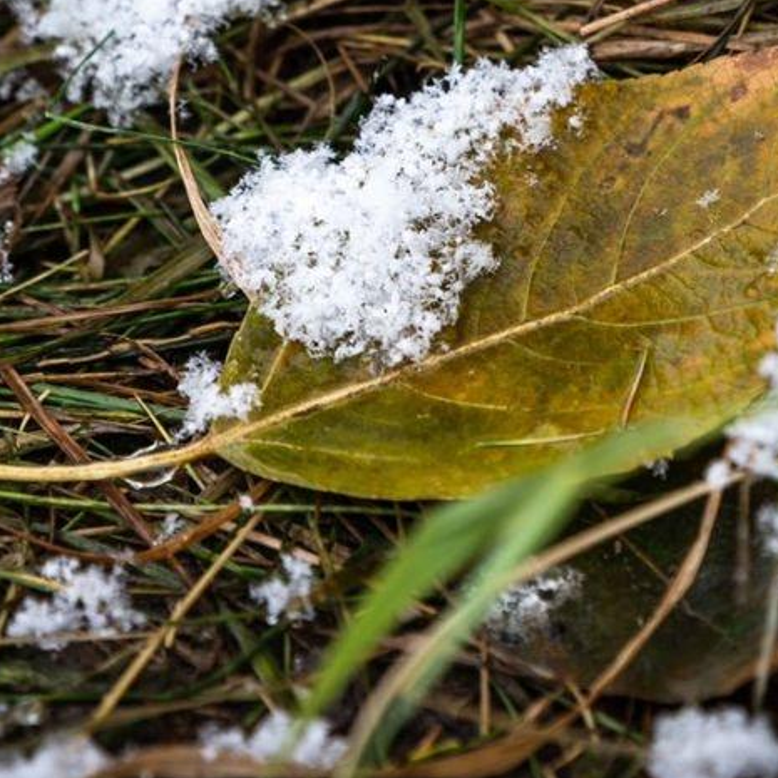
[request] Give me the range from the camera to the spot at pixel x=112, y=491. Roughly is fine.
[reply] Maybe 5 in.
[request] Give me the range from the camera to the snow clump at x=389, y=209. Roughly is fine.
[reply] Maybe 5 in.
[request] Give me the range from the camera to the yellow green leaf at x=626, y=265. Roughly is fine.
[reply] Maybe 5 in.
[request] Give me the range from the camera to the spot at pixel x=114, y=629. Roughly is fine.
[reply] Maybe 4 in.
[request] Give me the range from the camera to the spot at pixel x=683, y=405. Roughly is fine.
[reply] Maybe 4 in.
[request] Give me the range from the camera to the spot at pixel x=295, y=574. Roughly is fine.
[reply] Maybe 4 in.
